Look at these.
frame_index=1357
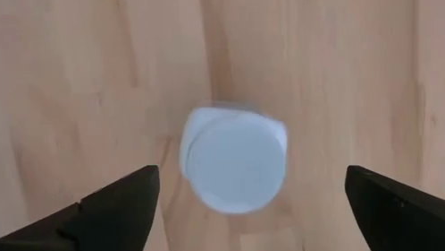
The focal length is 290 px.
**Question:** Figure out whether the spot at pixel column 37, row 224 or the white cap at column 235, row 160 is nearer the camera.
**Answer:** the spot at pixel column 37, row 224

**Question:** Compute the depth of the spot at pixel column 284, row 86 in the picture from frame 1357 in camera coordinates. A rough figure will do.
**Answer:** 19cm

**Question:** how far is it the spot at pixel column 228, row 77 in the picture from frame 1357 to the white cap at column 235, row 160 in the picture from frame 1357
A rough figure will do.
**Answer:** 9cm

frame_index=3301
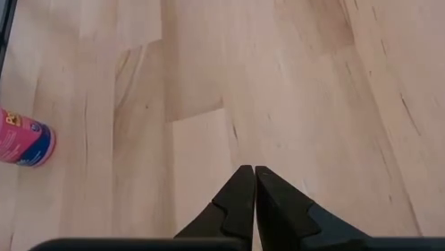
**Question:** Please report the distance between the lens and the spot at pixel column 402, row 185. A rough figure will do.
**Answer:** 15cm

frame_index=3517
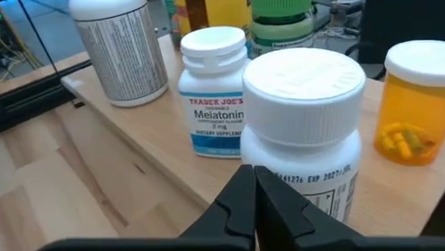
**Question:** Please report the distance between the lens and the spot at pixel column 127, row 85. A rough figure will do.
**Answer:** 27cm

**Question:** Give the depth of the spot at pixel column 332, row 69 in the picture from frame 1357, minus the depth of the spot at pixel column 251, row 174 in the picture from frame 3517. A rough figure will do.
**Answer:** 9cm

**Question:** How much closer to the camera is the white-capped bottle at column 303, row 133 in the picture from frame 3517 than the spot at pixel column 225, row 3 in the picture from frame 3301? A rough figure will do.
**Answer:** 13cm

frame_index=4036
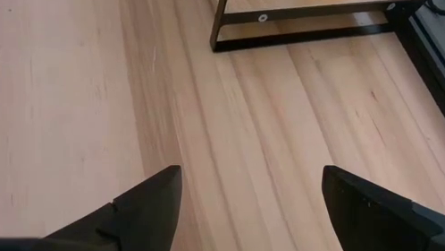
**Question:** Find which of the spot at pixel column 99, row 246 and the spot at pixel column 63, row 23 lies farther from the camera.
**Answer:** the spot at pixel column 63, row 23

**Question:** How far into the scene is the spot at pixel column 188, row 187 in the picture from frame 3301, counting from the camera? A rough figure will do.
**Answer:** 19cm

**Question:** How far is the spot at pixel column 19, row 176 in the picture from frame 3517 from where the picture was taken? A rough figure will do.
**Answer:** 30cm

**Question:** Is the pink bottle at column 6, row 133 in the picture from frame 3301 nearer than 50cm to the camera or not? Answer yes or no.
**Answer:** yes

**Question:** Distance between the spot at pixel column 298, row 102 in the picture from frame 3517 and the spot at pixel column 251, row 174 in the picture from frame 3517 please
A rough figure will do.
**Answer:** 3cm

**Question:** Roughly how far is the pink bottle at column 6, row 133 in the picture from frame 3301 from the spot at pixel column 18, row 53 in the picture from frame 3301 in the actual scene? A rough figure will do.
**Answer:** 15cm

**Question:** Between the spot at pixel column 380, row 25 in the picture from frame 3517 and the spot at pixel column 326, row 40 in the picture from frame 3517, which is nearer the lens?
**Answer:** the spot at pixel column 380, row 25 in the picture from frame 3517

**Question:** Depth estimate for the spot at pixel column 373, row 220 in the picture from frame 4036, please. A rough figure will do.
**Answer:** 8cm

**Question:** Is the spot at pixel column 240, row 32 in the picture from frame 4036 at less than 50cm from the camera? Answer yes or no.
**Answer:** yes

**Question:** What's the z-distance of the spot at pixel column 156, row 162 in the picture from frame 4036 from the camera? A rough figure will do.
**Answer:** 21cm

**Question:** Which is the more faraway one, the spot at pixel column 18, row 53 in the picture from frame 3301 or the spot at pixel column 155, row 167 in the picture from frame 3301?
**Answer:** the spot at pixel column 18, row 53 in the picture from frame 3301

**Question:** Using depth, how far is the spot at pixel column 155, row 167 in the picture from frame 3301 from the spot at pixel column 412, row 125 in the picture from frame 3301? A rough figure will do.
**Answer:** 16cm

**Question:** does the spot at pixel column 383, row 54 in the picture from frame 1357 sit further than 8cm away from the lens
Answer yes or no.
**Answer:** yes

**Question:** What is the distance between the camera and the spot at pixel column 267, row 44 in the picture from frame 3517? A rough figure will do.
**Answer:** 22cm

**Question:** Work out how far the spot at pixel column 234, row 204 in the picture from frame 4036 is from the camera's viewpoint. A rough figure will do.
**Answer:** 21cm

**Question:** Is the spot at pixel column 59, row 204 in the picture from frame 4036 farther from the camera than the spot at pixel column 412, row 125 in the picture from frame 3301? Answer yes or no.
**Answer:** yes

